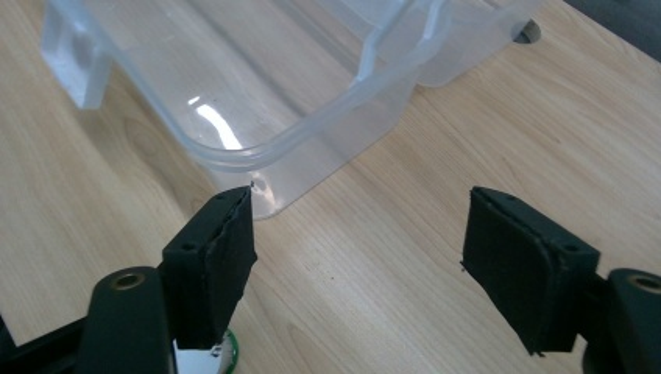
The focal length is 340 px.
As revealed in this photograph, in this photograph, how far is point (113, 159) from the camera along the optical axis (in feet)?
0.872

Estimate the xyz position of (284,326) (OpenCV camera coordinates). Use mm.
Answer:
(-30, 93, 225)

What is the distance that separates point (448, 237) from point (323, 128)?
0.142 metres

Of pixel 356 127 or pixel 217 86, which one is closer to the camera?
pixel 356 127

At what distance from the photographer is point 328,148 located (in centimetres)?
26.3

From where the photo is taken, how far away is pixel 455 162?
0.294 m

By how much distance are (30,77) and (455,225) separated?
0.382 metres

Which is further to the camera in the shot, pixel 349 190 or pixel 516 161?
pixel 516 161

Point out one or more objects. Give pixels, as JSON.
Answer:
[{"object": "jar", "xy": [228, 351]}]

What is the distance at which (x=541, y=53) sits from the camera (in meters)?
0.365

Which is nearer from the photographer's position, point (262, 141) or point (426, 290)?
point (426, 290)

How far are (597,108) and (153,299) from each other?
1.378 ft

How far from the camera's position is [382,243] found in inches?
10.07

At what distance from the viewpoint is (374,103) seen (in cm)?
24.3

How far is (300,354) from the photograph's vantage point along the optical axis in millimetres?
218

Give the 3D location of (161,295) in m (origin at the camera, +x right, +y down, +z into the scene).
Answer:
(-0.031, 0.020, 0.062)

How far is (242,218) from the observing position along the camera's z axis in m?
0.090

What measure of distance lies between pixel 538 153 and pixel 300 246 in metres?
0.232
